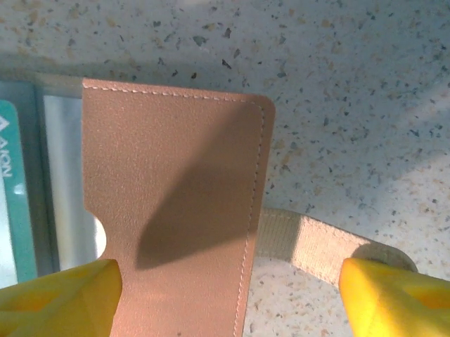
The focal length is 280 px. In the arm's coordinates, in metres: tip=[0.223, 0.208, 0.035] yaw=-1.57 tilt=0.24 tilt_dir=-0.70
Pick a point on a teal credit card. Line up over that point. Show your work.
Teal credit card: at (11, 158)
Where the gripper would land: (227, 265)
Gap right in the picture ≈ -0.065 m
Gap up in the picture ≈ 0.040 m
Picture right, in the arm's axes = (cos(yaw), sin(yaw)) = (cos(-1.57), sin(-1.57)) = (0.001, -1.000)
Picture up, in the arm's axes = (-sin(yaw), cos(yaw)) = (1.000, 0.001)
Move = gap right × picture right + gap up × picture up = -0.065 × (0.001, -1.000) + 0.040 × (1.000, 0.001) = (0.040, 0.065) m
Goal = tip + move = (0.223, 0.208) + (0.040, 0.065) = (0.263, 0.273) m
Length of the move = √(0.040² + 0.065²) = 0.076 m
Lined up to begin with (within 0.02 m)? 0.076 ≥ 0.02, so no
